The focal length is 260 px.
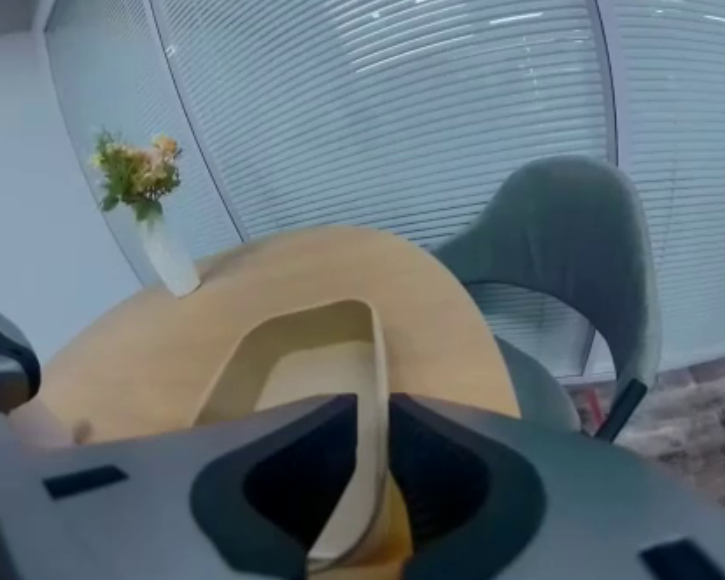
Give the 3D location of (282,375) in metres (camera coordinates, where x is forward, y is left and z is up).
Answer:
(0.193, 0.060, -0.065)

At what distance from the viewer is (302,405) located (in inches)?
3.95

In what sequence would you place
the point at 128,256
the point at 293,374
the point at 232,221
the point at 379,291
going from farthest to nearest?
the point at 128,256
the point at 232,221
the point at 379,291
the point at 293,374

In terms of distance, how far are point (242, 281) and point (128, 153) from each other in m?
0.30

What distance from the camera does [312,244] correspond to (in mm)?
497

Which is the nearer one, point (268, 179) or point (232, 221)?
point (268, 179)

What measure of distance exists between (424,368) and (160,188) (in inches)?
20.09

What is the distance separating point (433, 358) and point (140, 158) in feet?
1.71

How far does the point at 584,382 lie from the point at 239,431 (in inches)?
46.95

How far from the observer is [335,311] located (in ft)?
0.63

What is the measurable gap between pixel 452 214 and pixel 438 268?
35.8cm

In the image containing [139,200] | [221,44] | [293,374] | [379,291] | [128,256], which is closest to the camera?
[293,374]

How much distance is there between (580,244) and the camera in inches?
14.73

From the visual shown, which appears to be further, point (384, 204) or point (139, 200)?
point (384, 204)

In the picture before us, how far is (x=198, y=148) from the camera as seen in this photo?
2.186ft

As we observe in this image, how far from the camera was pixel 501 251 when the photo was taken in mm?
521

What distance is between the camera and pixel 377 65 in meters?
0.43

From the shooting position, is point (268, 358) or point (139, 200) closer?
point (268, 358)

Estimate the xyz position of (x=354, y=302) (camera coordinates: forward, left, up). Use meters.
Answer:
(0.186, 0.006, -0.009)

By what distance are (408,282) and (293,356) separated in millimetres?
143

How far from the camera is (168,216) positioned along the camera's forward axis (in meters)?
0.88

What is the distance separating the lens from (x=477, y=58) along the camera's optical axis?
0.37 metres

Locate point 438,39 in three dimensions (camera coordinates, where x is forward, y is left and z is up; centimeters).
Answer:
(37.0, -15.0, 47.8)
